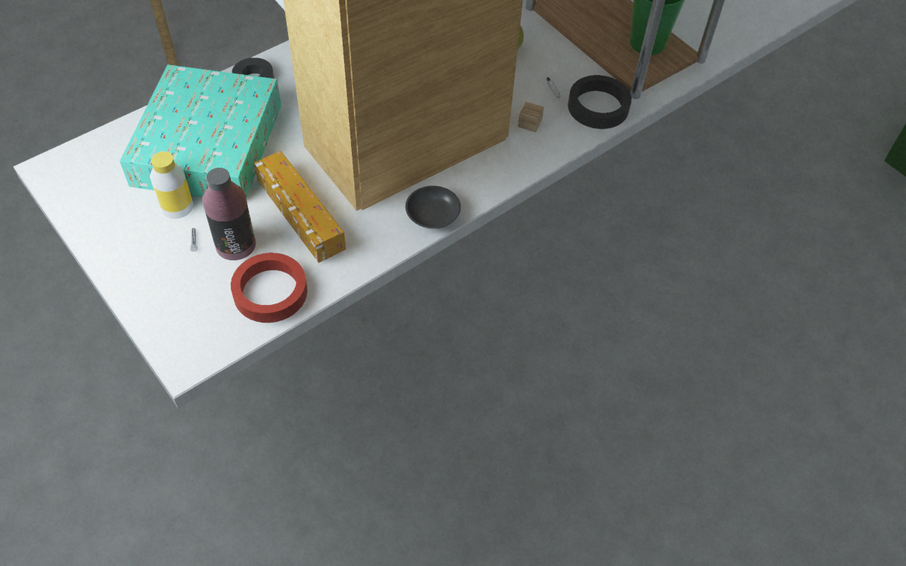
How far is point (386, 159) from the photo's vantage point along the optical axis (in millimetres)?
1346

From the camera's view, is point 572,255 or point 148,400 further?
point 572,255

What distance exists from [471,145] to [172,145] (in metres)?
0.446

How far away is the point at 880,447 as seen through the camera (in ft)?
6.841

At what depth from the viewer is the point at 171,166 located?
131.0 centimetres

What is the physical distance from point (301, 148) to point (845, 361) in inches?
56.41

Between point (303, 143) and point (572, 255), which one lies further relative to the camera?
point (572, 255)

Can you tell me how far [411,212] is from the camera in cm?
138.6

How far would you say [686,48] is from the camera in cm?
161.6

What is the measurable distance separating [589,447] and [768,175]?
0.984 metres

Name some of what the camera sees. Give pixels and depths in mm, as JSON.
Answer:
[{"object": "bowl", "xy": [432, 206], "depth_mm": 1400}, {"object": "plug", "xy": [553, 88], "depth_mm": 1550}]

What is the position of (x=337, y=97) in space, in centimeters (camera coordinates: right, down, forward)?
(-15.3, -24.5, 124.3)

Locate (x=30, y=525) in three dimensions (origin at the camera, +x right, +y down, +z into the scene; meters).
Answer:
(-0.863, 0.496, 1.926)

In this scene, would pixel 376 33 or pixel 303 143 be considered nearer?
pixel 376 33

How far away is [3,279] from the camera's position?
2.281m

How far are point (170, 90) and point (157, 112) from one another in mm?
50

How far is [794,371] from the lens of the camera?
219.3 centimetres

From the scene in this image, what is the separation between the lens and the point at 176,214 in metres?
1.371
